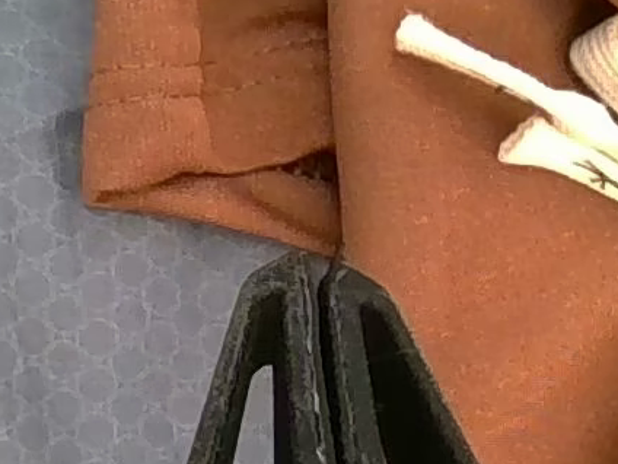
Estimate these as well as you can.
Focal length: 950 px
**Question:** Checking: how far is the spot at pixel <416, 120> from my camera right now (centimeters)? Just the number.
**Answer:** 16.4

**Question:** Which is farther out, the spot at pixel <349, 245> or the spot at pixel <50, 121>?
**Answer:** spot at pixel <50, 121>

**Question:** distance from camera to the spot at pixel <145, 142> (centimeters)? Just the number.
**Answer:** 17.7

